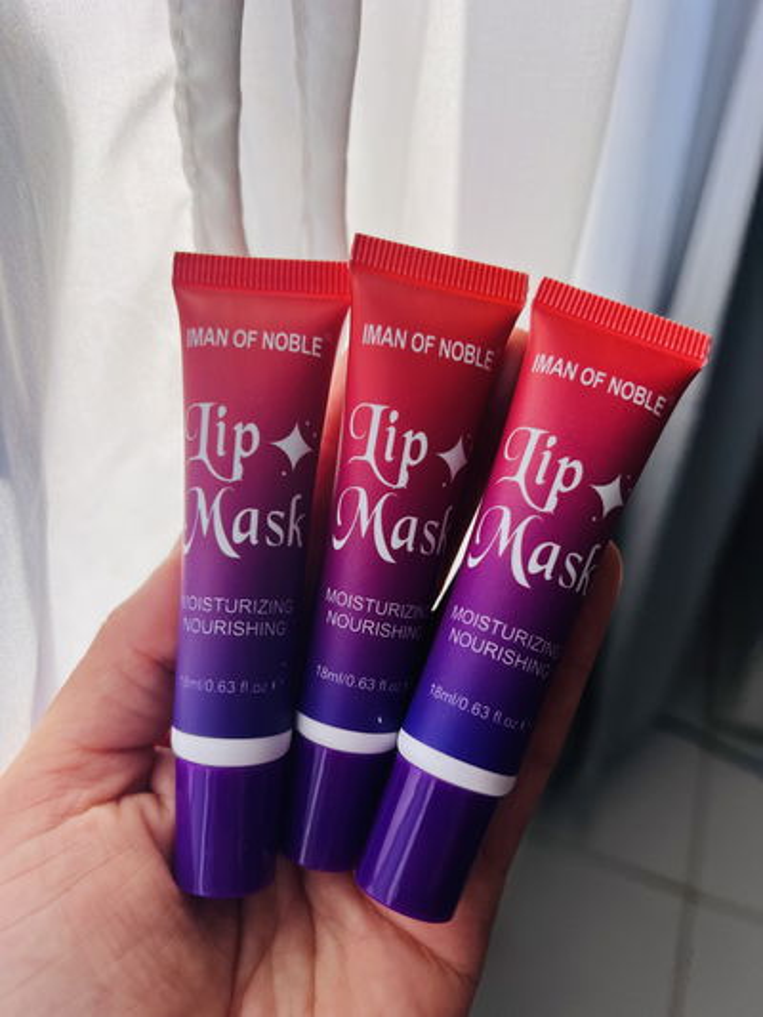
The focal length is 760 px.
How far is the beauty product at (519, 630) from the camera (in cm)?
13.0
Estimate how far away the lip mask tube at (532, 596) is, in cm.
13.0
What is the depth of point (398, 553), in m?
0.124
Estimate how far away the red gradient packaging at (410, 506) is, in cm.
13.4
